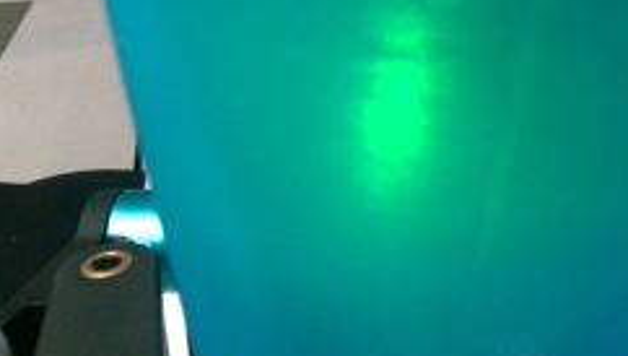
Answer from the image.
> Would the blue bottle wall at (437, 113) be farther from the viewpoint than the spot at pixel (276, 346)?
no
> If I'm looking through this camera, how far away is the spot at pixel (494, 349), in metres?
0.062
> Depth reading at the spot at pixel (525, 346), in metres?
0.061
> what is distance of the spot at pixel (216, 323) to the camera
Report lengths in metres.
0.071
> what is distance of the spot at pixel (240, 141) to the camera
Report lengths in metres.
0.050
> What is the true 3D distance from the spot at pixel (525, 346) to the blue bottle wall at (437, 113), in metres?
0.031
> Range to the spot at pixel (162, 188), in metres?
0.061
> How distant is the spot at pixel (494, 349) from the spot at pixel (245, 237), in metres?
0.029
